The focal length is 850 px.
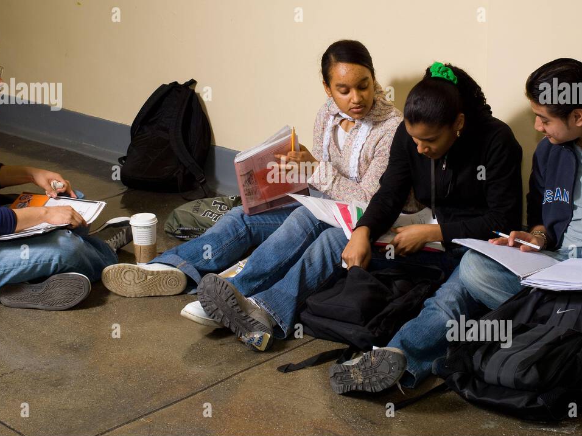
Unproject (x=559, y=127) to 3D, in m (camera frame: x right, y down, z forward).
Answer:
(0.87, -0.29, 2.72)

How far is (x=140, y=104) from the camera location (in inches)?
203

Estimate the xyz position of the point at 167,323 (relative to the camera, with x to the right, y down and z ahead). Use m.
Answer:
(-0.48, 0.41, 3.28)

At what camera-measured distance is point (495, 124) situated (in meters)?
3.02

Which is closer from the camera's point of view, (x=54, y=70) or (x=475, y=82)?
(x=475, y=82)

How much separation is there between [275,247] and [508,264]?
0.93 m

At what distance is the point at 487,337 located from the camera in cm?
270

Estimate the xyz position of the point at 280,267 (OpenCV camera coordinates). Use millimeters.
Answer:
(-41, 189, 3268)

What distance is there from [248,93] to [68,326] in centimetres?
180

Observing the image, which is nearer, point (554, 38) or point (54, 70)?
point (554, 38)

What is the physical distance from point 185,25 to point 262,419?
2.77m

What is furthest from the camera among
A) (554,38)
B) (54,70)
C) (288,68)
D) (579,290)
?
(54,70)

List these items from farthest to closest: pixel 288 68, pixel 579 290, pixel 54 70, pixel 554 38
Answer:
pixel 54 70 → pixel 288 68 → pixel 554 38 → pixel 579 290

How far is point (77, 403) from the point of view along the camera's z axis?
108 inches

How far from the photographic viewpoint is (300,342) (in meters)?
3.13

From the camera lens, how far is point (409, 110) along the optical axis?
2.92m

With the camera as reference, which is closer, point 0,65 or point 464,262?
point 464,262

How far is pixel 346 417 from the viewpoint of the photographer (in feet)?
8.62

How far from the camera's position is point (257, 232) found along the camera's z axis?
3.60 metres

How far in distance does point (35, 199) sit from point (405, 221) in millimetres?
1524

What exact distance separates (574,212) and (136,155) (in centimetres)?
267

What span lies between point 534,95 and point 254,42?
2026 mm

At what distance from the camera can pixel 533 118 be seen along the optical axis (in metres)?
3.28
